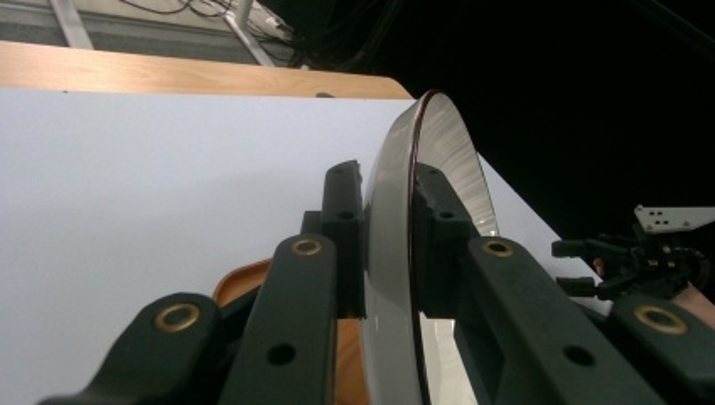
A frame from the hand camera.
(1) how far is it the plate seen at column 397, row 253 to point column 262, row 242
Options: 42.2 centimeters | 15.3 centimeters | 25.4 centimeters | 69.9 centimeters
Solution: 25.4 centimeters
(2) Depth to the plate seen at column 397, row 253, please.
Options: 3.8 centimeters | 8.8 centimeters | 5.8 centimeters
Solution: 8.8 centimeters
(3) How much farther off is point column 262, row 242 than point column 44, row 302?
Options: 10.8 centimeters | 2.6 centimeters | 6.8 centimeters | 4.2 centimeters
Solution: 10.8 centimeters
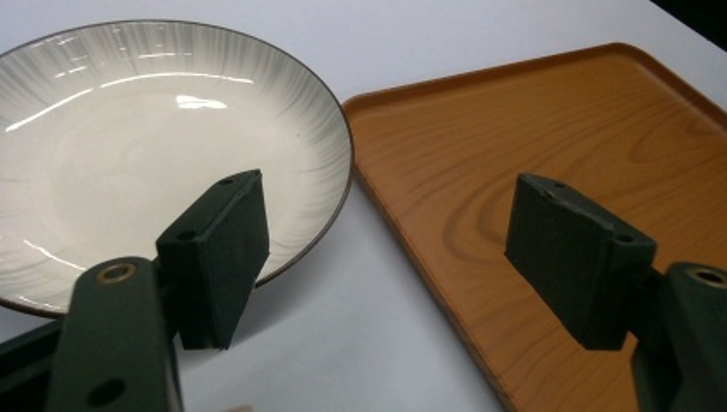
(4) how far is it the plate seen at column 129, row 146 to the tray seen at column 530, row 162
Options: 25.7 centimeters | 118.5 centimeters | 254.5 centimeters | 55.2 centimeters
Solution: 25.7 centimeters
(5) Depth to the plate seen at column 129, row 146, please.
Options: 19.8 centimeters | 13.7 centimeters | 9.5 centimeters
Solution: 19.8 centimeters
